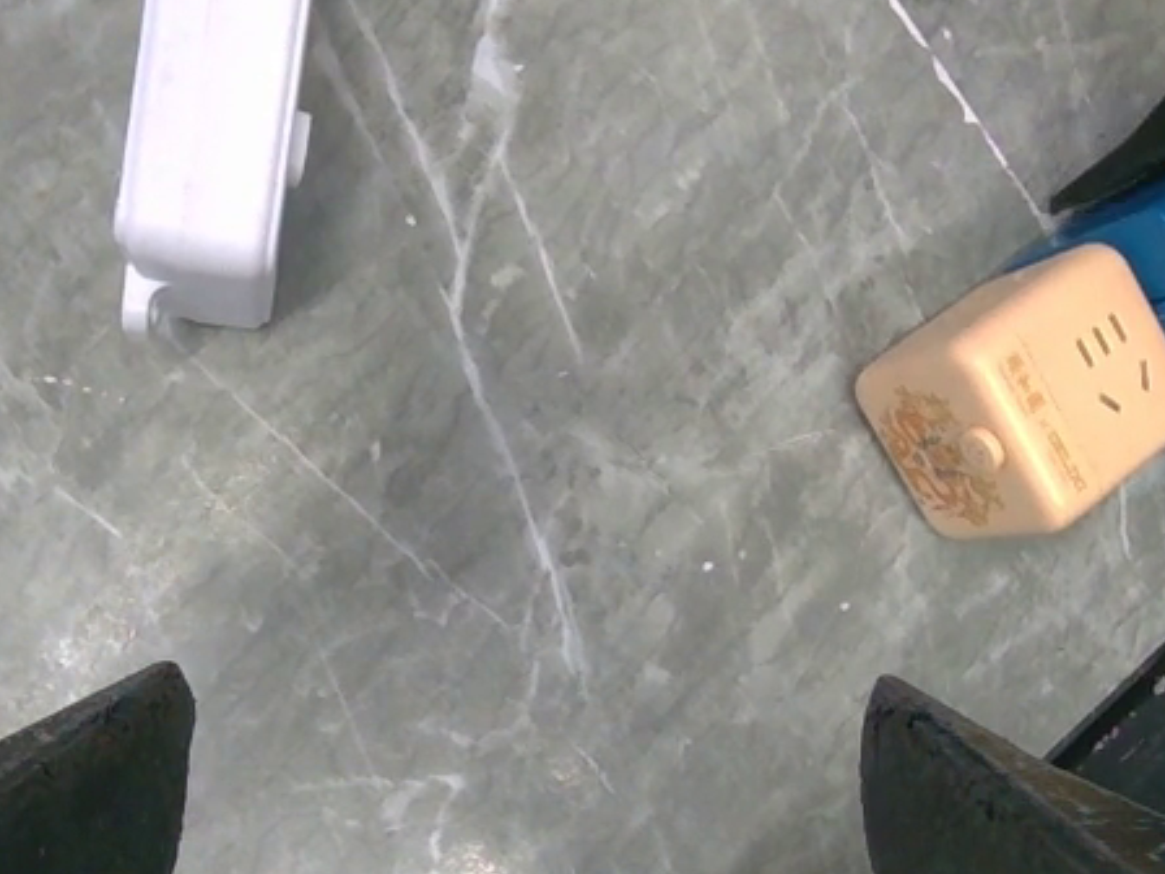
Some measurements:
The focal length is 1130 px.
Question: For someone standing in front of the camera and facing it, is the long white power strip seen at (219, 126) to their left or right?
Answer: Right.

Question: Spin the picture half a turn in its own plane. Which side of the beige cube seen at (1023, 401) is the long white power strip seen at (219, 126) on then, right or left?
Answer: Right.

